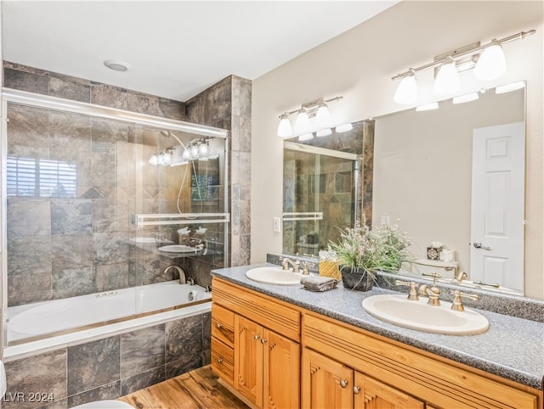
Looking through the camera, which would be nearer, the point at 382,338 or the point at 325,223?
the point at 382,338

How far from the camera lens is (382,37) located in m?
1.92

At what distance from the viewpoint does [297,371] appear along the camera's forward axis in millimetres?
1640

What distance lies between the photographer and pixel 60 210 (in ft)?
9.32

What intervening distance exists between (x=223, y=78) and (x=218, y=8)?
1066 mm

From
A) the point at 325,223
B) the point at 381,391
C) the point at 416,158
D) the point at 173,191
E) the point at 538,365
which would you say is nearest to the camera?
the point at 538,365

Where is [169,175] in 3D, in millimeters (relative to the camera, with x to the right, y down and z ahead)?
(-1007, -288, 3027)

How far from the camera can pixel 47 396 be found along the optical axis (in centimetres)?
195

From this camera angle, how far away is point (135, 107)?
3.28m

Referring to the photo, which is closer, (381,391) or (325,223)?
(381,391)

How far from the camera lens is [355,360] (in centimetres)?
136

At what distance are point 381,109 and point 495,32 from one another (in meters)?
0.64

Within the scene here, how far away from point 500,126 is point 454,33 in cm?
55

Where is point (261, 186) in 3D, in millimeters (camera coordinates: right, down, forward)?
(-99, -170, 2869)

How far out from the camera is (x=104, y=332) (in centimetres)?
221

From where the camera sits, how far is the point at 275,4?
1854mm

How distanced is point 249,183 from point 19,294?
2.19 meters

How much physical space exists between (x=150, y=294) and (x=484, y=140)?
2.99m

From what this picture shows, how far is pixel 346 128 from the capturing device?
2148 millimetres

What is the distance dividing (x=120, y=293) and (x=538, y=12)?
11.8 feet

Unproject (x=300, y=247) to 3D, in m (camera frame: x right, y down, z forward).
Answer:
(0.23, 0.35, 2.51)

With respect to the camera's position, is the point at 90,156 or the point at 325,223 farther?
the point at 90,156

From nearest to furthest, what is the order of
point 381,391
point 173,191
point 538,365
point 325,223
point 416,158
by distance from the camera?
1. point 538,365
2. point 381,391
3. point 416,158
4. point 325,223
5. point 173,191
